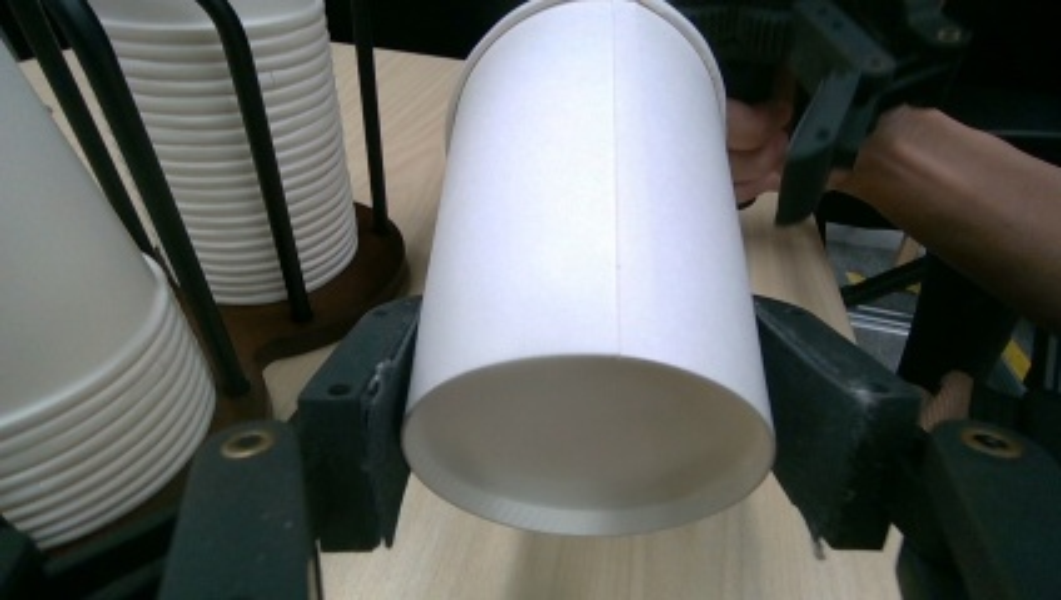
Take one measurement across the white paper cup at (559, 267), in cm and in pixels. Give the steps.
Physical size ≈ 4.6 cm
Edges: (431, 267), (744, 267)
Apparent size = 744 − 431 = 313 px
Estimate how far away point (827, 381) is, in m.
0.07
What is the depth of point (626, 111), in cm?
8.2
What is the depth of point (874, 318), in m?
1.13
